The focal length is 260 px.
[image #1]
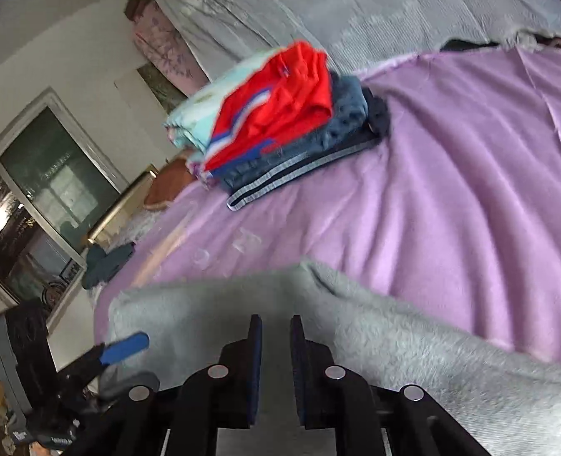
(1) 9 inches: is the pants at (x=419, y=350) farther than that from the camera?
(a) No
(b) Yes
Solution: (a)
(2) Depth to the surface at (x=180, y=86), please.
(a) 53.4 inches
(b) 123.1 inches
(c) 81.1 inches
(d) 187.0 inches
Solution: (a)
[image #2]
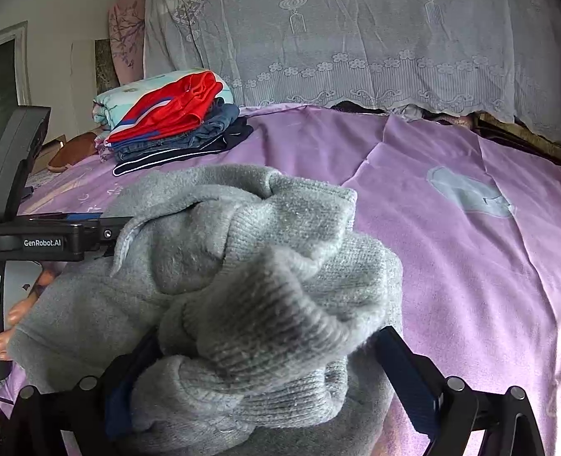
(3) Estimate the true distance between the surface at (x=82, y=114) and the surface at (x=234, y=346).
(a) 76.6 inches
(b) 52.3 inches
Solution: (a)
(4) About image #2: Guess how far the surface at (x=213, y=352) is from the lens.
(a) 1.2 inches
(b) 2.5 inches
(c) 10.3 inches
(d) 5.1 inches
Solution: (b)
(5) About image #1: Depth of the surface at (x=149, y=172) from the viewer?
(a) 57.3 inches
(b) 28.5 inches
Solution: (a)
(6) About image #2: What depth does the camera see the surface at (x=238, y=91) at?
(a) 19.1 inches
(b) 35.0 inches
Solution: (b)
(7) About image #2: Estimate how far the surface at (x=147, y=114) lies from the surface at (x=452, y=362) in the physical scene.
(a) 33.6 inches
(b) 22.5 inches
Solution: (b)
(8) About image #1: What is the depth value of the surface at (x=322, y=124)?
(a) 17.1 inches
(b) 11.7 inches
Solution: (b)
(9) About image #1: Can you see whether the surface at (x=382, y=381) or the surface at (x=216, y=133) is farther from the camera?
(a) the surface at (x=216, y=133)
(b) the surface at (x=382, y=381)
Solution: (a)
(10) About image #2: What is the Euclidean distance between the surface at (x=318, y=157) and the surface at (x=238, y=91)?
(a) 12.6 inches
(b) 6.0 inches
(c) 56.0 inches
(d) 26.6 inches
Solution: (d)
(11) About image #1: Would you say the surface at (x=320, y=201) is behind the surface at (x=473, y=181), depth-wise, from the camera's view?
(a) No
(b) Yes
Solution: (b)
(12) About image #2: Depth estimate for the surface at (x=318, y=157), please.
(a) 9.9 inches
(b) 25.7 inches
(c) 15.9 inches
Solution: (c)
